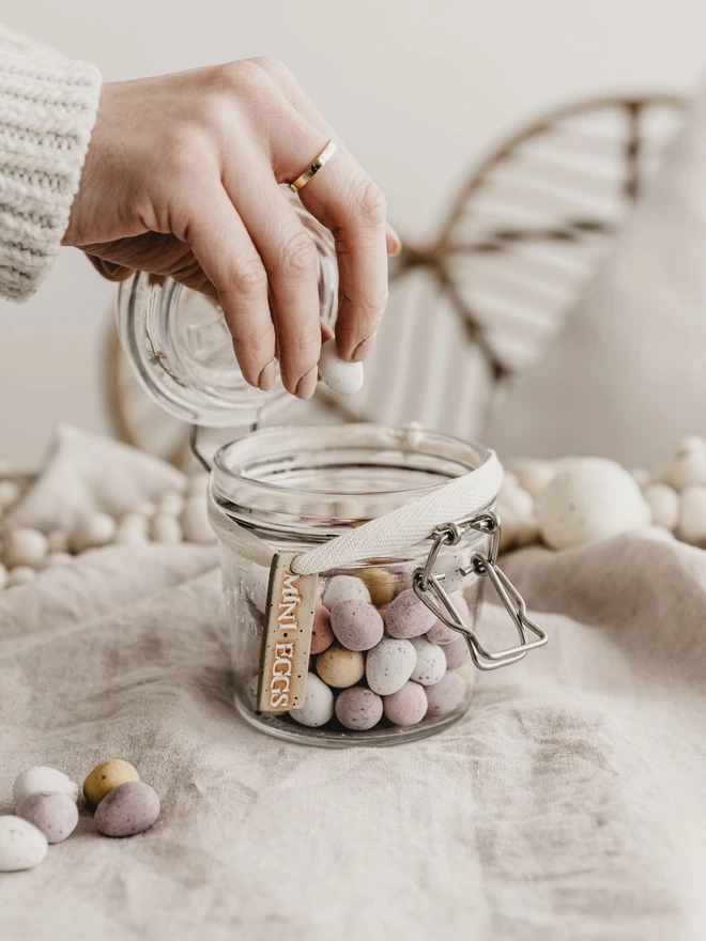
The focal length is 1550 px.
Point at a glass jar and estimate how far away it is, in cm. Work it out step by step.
Position in the image: (315, 506)
Opposite edges: (169, 279), (447, 724)
Size in pixels = sqrt((447 - 169)^2 + (724 - 279)^2) = 525 px
True size ≈ 17.0 cm
Depth = focal length * true size / size in pixels = 1550 * 17.0 / 525 = 50.2 cm
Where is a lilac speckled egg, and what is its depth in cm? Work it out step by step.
Position in the image: (127, 810)
Opposite edges: (95, 827), (156, 793)
Size in pixels = sqrt((156 - 95)^2 + (827 - 793)^2) = 70 px
True size ≈ 2.0 cm
Depth = focal length * true size / size in pixels = 1550 * 2.0 / 70 = 44.3 cm
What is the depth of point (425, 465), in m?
0.57
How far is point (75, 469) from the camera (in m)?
0.73
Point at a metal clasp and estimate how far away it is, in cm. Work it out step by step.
Position in the image: (497, 583)
Opposite edges: (442, 526), (513, 662)
Size in pixels = sqrt((513 - 442)^2 + (662 - 526)^2) = 153 px
True size ≈ 4.8 cm
Depth = focal length * true size / size in pixels = 1550 * 4.8 / 153 = 48.6 cm
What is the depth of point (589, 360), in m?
0.83
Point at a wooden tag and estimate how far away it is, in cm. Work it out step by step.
Position in the image: (286, 637)
Opposite edges: (279, 710), (294, 552)
Size in pixels = sqrt((294 - 279)^2 + (710 - 552)^2) = 159 px
True size ≈ 4.9 cm
Depth = focal length * true size / size in pixels = 1550 * 4.9 / 159 = 47.8 cm
